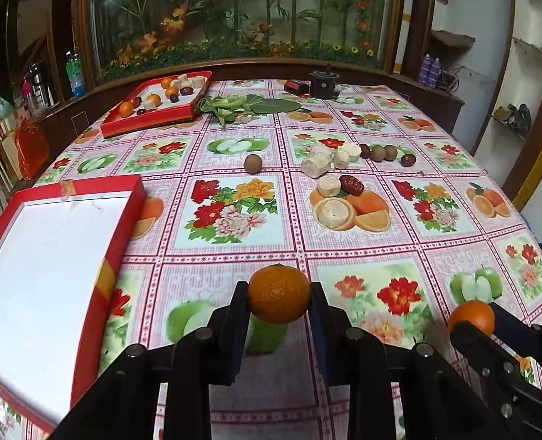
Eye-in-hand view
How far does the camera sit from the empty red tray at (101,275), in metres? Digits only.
0.142
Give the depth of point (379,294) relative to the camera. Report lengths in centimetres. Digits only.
16.9
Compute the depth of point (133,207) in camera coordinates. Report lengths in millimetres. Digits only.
211
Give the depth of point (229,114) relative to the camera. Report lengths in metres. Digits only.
0.383
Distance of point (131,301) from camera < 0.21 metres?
Yes
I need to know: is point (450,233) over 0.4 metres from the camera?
No
